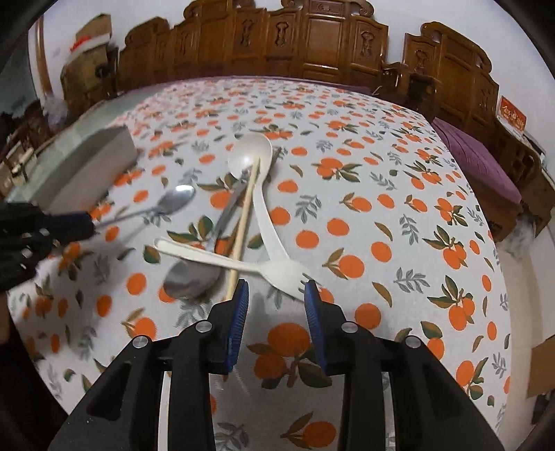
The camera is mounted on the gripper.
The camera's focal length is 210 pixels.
Please determine whether the chopstick @ (245, 222) is closer to the camera than the white plastic fork @ (278, 271). True or false?

False.

Looking at this photo, what's the depth of the large metal spoon @ (193, 279)?

14 cm.

How far is the chopstick @ (245, 222) from the spot at (424, 323)?

18 cm.

Depth ordering question: the spot at (287, 255) in front of the spot at (119, 175) relative to the camera? True or false?

True.

